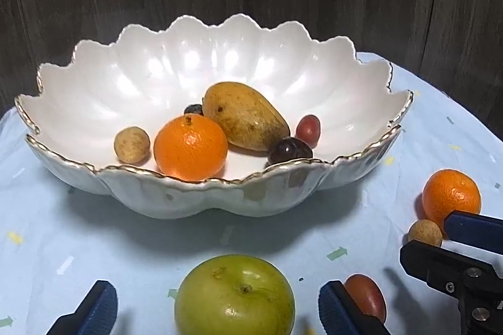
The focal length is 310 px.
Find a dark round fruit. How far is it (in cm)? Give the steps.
Position in the image: (285, 151)
Edges: (268, 153), (309, 146)
Size in the image = √((309 − 268)² + (153 − 146)²) = 42 px
Real size ≈ 2.6 cm
Distance from the camera = focal length × real size ÷ size in the image = 310 × 2.6 ÷ 42 = 19.2 cm
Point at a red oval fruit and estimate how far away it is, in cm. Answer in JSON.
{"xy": [309, 130], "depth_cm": 21.6}
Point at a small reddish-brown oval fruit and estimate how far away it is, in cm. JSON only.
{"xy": [367, 296], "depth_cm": 13.1}
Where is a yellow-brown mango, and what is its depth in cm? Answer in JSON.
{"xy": [245, 115], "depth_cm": 20.0}
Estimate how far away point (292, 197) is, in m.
0.131
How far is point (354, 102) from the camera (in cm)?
22.8
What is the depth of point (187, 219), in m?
0.184
